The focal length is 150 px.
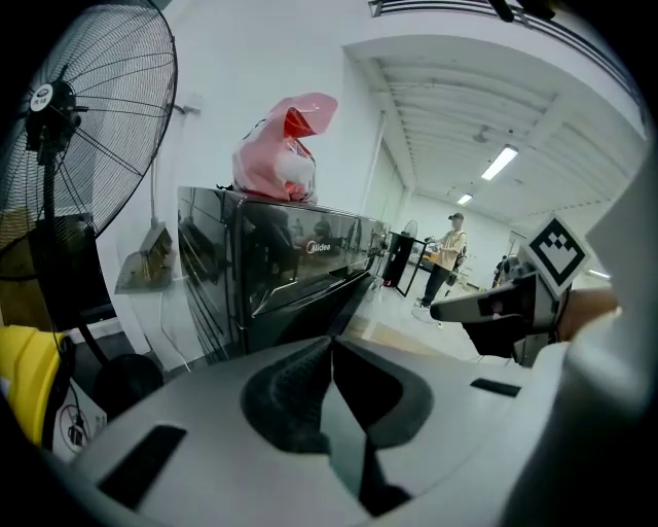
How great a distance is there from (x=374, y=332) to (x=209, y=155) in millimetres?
1794

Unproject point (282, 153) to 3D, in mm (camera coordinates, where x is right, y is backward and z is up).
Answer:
(-36, -101, 82)

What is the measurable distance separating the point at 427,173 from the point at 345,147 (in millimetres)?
3611

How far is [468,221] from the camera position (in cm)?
407.7

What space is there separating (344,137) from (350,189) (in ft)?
1.878

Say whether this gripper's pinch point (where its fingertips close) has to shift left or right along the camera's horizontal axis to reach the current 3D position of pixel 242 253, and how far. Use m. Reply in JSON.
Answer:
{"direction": "left", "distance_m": 0.086}

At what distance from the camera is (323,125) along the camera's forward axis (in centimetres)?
14.8

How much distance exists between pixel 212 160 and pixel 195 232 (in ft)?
2.107

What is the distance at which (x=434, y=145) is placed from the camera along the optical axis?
2.163m

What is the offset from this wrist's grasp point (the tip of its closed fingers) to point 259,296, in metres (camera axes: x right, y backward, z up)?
(-0.084, -0.048, 0.015)

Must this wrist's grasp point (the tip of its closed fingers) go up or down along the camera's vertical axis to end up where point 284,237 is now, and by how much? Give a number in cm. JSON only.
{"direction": "up", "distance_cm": 7.9}

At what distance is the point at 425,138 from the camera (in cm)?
207.2

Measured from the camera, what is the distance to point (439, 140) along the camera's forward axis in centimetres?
194.6

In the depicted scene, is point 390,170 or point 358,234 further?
point 390,170

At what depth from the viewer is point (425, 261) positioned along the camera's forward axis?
15.528ft

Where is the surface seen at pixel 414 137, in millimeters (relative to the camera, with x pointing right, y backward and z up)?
(1565, -2171, 2287)

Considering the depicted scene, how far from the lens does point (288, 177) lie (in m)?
0.110

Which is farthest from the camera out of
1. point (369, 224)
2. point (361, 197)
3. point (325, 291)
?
point (361, 197)

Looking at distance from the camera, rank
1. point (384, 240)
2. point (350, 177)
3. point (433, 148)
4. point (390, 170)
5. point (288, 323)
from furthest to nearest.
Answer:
1. point (390, 170)
2. point (433, 148)
3. point (350, 177)
4. point (384, 240)
5. point (288, 323)

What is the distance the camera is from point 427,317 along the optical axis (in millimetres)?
2100

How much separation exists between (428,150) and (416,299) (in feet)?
9.856

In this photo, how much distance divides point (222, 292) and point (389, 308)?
2.368 meters

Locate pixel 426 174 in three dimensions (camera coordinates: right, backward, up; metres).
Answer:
(2.719, -3.605, 2.464)

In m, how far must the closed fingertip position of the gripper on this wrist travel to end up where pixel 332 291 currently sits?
0.174

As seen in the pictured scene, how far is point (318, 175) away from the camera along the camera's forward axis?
1.174 metres

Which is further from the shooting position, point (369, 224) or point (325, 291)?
point (369, 224)

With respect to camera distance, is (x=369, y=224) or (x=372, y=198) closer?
(x=369, y=224)
